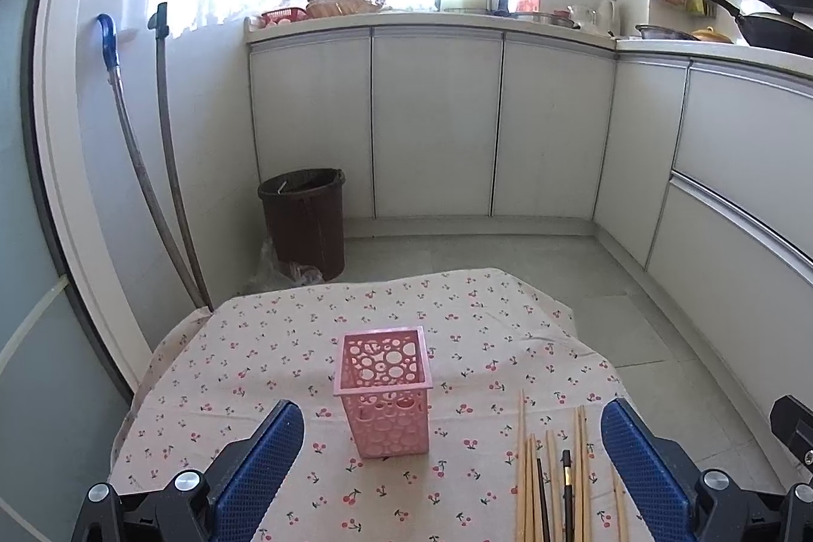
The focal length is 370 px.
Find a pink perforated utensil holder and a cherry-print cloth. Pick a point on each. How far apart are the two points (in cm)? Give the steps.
Pink perforated utensil holder: at (382, 374), depth: about 35.0 cm
Cherry-print cloth: at (350, 530), depth: about 26.0 cm
Difference in the image plane: about 12.4 cm
Depth difference = 35.0 - 26.0 = 9.0 cm
Total distance = sqrt(difference in the image plane^2 + depth difference^2) = sqrt(12.4^2 + 9.0^2) = 15.3 cm
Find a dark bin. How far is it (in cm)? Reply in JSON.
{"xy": [299, 202], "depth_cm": 86.7}
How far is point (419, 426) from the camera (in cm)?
30.4
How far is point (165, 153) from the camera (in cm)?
45.0
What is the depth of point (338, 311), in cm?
49.7
